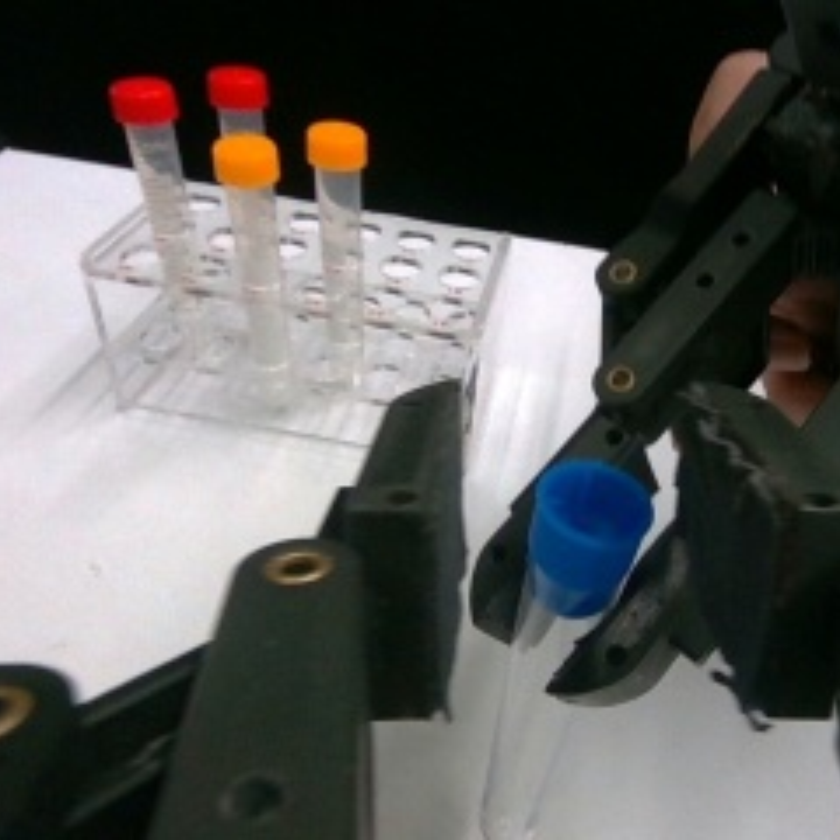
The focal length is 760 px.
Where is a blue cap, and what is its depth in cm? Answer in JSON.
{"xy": [593, 509], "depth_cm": 10.9}
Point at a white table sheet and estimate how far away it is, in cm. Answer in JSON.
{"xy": [5, 523], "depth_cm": 27.4}
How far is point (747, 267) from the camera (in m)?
0.143
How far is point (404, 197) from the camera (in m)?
0.963
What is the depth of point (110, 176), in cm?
48.8
